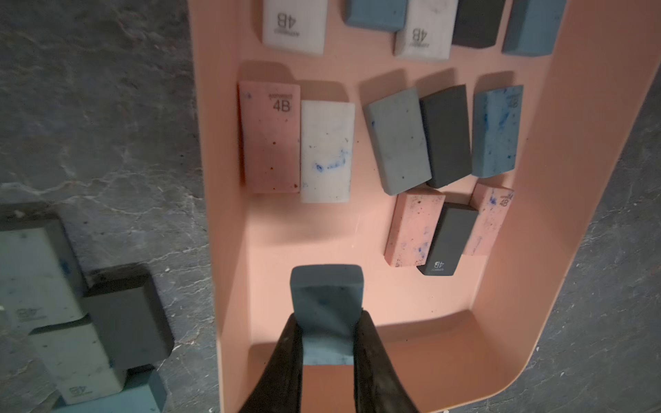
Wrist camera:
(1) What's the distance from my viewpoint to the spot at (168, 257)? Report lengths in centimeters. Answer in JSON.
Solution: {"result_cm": 11.5}
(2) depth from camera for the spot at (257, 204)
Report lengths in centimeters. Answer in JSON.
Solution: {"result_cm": 11.4}
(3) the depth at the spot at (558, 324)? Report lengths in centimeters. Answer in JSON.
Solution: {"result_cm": 22.3}
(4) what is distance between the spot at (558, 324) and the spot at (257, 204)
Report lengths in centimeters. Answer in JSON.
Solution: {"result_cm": 30.1}
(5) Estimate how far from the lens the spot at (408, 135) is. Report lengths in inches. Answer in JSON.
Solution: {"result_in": 4.3}
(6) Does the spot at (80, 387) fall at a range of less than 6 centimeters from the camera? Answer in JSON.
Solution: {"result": false}
